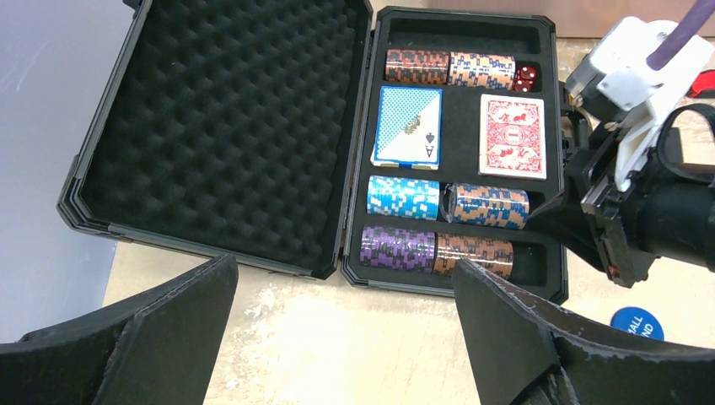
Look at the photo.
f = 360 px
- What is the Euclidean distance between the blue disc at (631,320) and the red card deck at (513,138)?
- About 21.9 centimeters, straight-line.
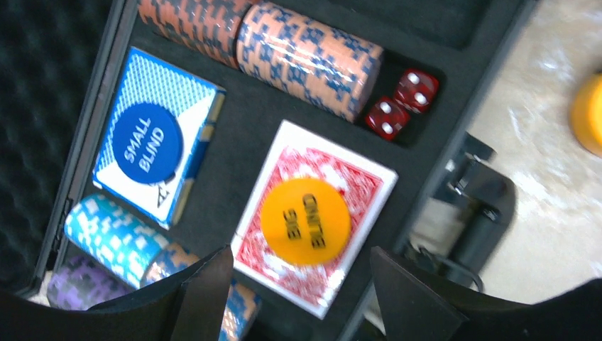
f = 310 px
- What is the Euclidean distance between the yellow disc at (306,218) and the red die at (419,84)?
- About 9.0 centimeters, straight-line.
